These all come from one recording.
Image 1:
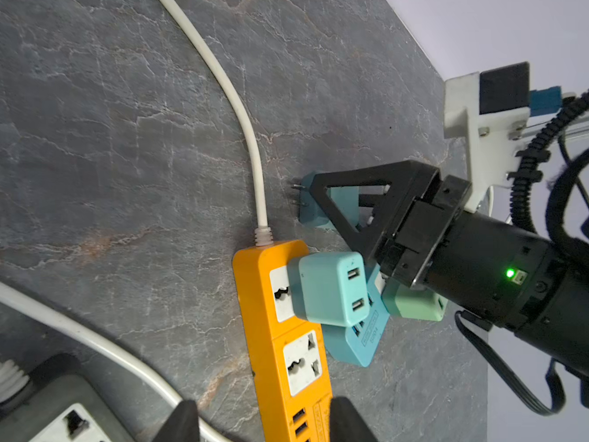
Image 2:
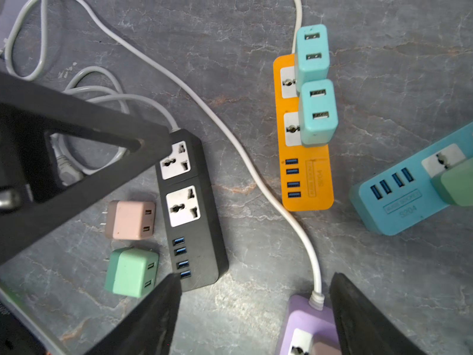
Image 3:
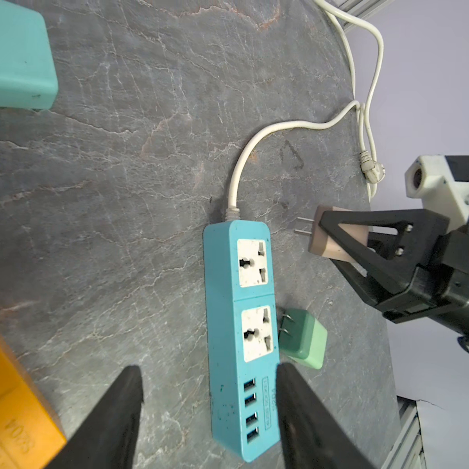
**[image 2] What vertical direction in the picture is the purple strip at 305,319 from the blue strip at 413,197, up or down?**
down

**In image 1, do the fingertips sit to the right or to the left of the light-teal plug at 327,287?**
left

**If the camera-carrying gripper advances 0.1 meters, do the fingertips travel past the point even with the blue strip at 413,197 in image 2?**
yep

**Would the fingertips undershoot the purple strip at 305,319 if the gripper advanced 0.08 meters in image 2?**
nope

